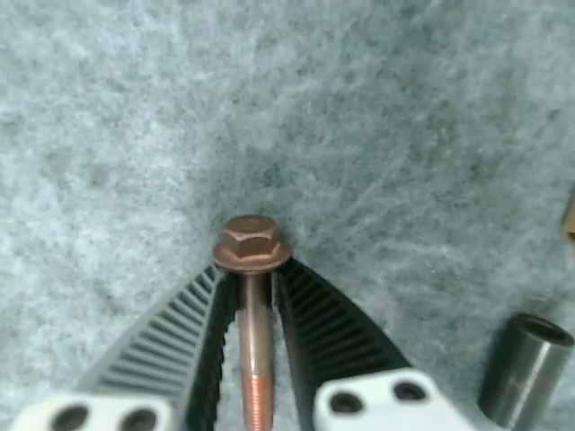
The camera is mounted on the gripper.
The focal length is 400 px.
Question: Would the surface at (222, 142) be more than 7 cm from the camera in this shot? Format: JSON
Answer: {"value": true}

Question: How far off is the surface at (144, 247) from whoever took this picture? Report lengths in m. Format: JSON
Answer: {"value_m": 0.125}

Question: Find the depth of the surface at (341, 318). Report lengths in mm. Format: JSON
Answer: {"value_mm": 97}

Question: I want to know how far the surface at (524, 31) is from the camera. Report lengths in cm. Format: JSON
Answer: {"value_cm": 11.1}

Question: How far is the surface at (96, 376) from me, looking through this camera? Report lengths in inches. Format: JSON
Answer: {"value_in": 3.2}

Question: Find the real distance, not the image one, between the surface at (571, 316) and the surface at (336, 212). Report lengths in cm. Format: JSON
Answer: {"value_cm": 8.6}

